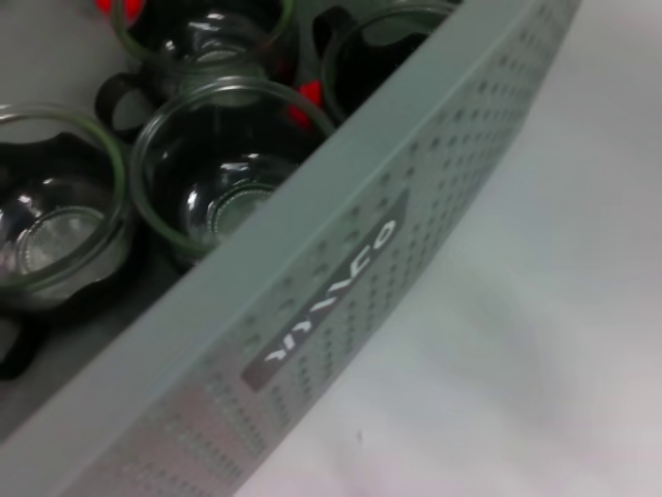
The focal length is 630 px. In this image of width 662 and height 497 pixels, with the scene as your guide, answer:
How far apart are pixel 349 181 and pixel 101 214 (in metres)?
0.192

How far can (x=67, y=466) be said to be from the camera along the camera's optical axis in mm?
81

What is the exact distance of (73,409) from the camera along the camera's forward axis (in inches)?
3.27

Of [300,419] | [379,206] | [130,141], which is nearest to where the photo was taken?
[379,206]

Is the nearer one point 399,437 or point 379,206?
point 379,206

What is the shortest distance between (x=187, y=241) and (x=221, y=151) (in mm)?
61

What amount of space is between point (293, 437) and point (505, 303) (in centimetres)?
9.9

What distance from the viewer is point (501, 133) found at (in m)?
0.215

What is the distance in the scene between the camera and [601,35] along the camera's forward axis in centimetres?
31.3

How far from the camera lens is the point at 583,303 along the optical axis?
0.253 m

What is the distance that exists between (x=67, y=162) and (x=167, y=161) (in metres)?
0.045

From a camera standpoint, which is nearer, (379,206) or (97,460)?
(97,460)

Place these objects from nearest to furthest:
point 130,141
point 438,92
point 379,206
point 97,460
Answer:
1. point 97,460
2. point 438,92
3. point 379,206
4. point 130,141

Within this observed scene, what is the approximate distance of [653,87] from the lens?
0.981ft

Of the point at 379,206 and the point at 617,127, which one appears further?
the point at 617,127

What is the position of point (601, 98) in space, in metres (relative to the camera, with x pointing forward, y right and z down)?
(0.296, 0.129, -0.072)

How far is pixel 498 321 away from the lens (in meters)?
0.250

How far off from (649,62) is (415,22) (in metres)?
0.124

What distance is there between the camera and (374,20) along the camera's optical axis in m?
0.263

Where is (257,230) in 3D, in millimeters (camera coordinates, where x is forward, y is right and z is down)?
(93, -10, -3)

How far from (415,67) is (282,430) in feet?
0.446

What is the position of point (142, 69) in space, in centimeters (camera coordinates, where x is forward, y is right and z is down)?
(25.1, -7.2, -7.2)

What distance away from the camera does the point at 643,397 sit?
0.237m
